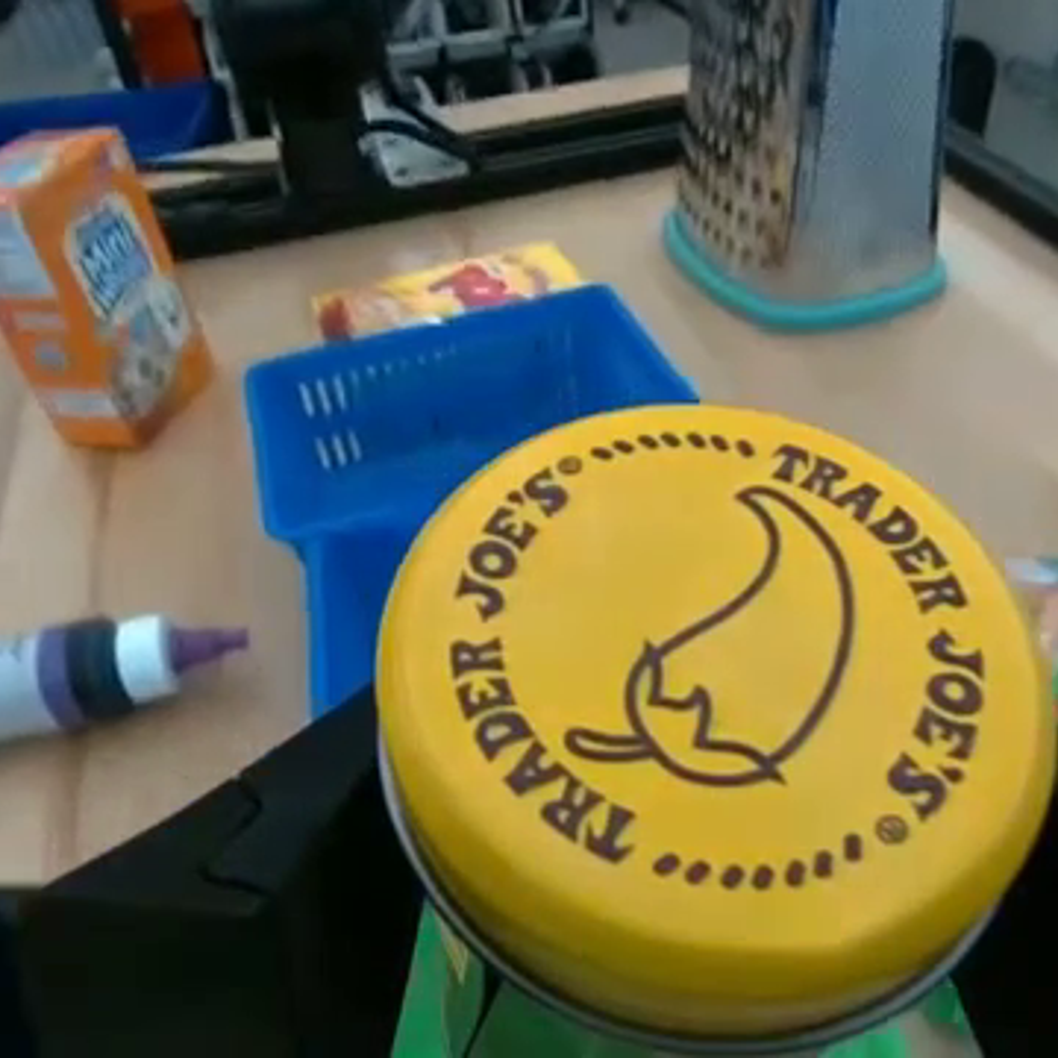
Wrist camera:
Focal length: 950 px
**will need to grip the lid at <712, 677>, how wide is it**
4.5 cm

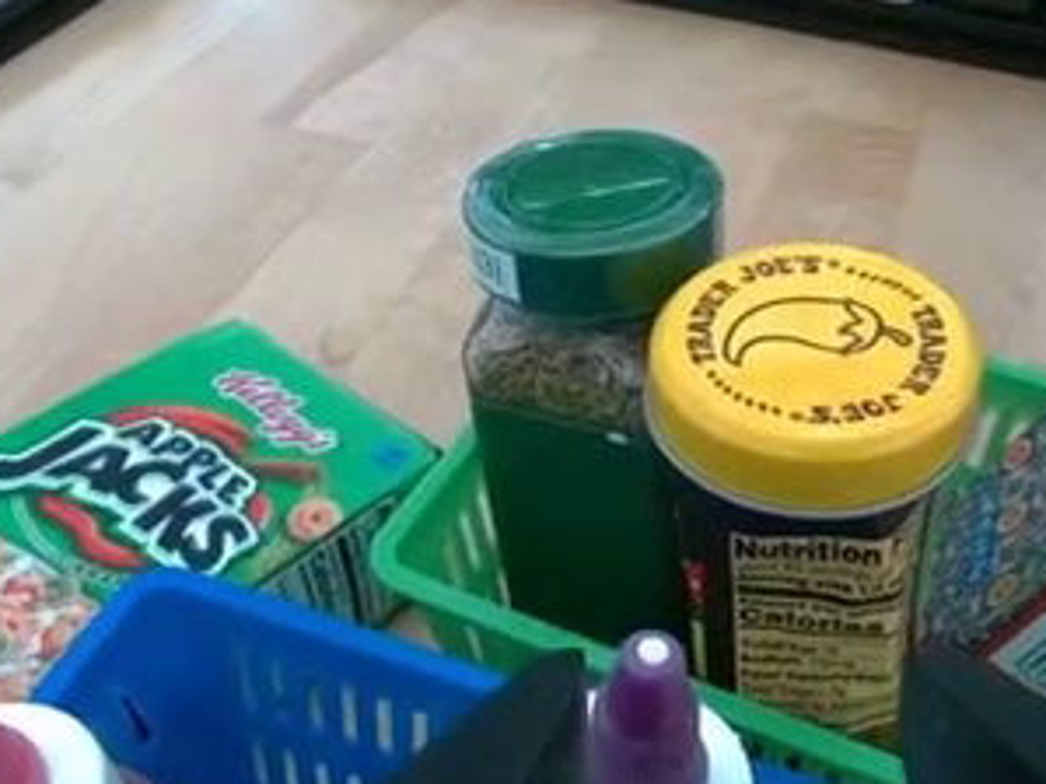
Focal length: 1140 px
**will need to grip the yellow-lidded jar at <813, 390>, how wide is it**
4.0 cm

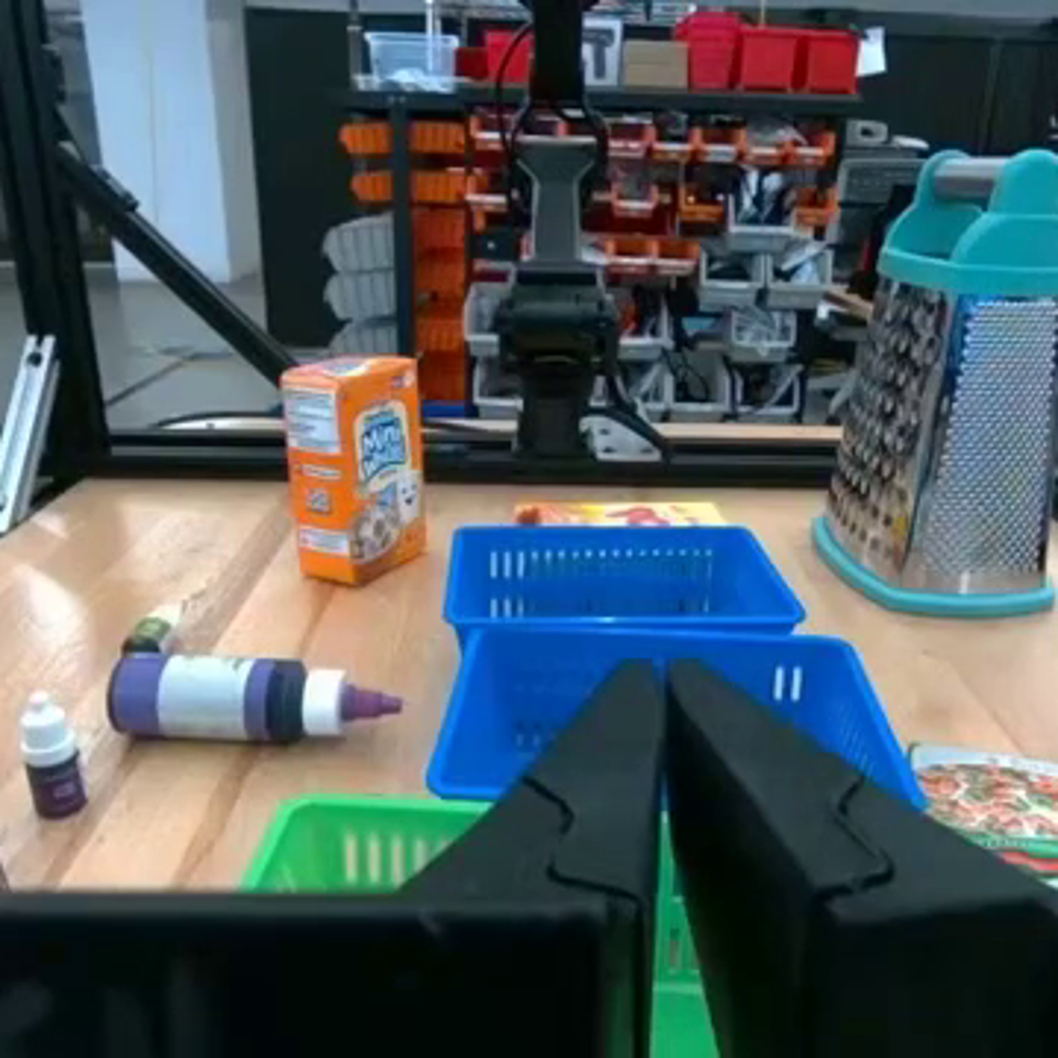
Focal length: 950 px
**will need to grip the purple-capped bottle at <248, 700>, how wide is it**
3.3 cm

